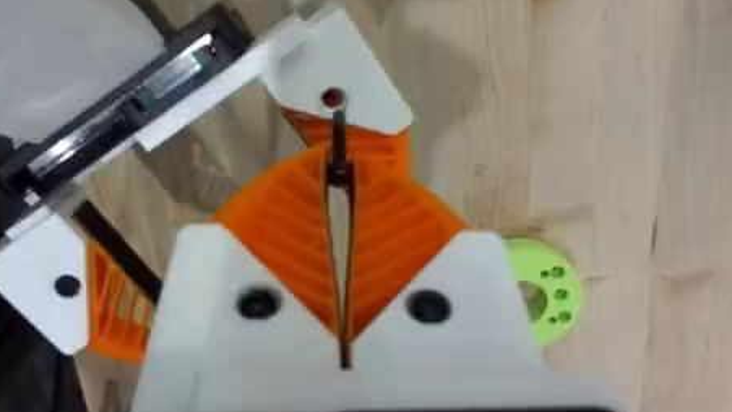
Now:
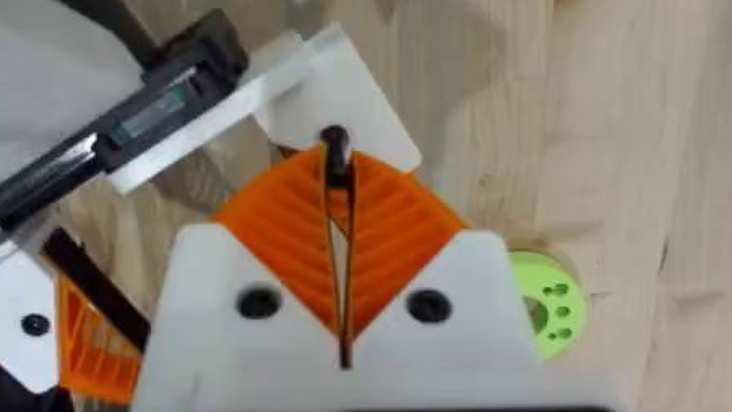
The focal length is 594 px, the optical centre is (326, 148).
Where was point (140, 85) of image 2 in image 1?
[162, 49]
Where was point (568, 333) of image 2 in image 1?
[568, 317]
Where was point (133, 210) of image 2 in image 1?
[146, 213]
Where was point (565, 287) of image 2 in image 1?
[562, 271]
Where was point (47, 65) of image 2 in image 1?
[88, 21]
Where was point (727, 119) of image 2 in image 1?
[702, 101]
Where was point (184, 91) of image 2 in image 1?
[200, 56]
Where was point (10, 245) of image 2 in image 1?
[45, 210]
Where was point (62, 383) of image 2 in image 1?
[90, 346]
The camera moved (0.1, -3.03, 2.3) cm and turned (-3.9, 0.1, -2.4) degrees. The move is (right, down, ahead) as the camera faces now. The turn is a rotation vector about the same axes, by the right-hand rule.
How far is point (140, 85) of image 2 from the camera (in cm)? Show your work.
Match in image 1: (162, 49)
Lens distortion: small
With the camera's turn undone = (162, 49) rotated by (3.9, -0.1, 2.4) degrees = (164, 0)
Disparity in y = 0 − 85 = -85 px
Pixels from centre = 0 − 148 = -148 px
Depth = (focal length × move down − pixels from centre × move ahead) ÷ disparity = (594 × (-3.03) − (-148) × 2.3) ÷ (-85) = (-1799.82 − (-340.4)) ÷ (-85) = -1459.42 ÷ (-85) = 17.2 cm
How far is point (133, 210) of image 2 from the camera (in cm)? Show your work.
Match in image 1: (146, 213)
Lens distortion: small
With the camera's turn undone = (146, 213) rotated by (3.9, -0.1, 2.4) degrees = (144, 165)
Disparity in y = 165 − 210 = -45 px
Pixels from centre = 165 − 148 = 17 px
Depth = (focal length × move down − pixels from centre × move ahead) ÷ disparity = (594 × (-3.03) − 17 × 2.3) ÷ (-45) = (-1799.82 − 39.1) ÷ (-45) = -1838.92 ÷ (-45) = 40.9 cm
